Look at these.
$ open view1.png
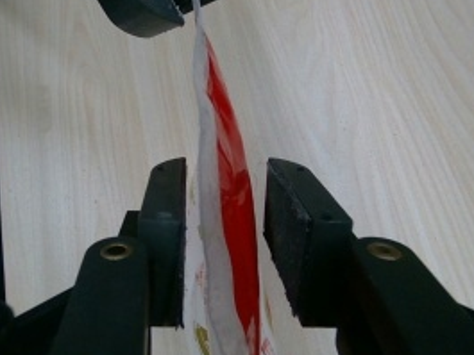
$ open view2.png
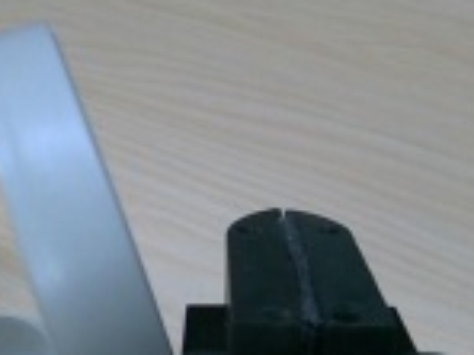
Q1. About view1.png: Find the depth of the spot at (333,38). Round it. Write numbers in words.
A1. Thirty-one centimetres.

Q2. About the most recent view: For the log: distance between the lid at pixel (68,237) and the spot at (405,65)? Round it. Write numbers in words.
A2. Thirty centimetres.

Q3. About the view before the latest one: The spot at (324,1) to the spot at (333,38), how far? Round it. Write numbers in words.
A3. Four centimetres.

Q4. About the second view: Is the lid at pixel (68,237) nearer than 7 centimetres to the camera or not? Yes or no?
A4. No.

